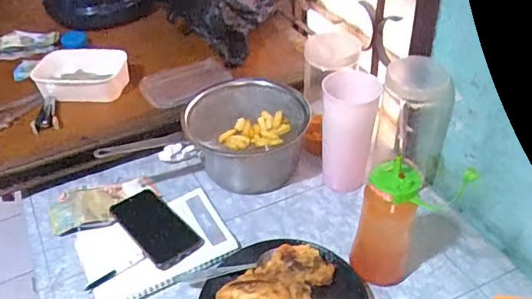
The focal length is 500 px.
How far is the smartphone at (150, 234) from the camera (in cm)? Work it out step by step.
Opposite edges: (129, 197), (184, 258)
Physical size across the view: about 12.8 cm
Size in pixels = sqrt((184 - 129)^2 + (258 - 197)^2) = 82 px
Distance = focal length * physical size / size in pixels = 500 * 12.8 / 82 = 78.0 cm
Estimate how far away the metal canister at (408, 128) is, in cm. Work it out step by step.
Opposite edges: (445, 69), (423, 187)
Physical size across the view: about 18.8 cm
Size in pixels = sqrt((445 - 423)^2 + (187 - 69)^2) = 120 px
Distance = focal length * physical size / size in pixels = 500 * 18.8 / 120 = 78.3 cm
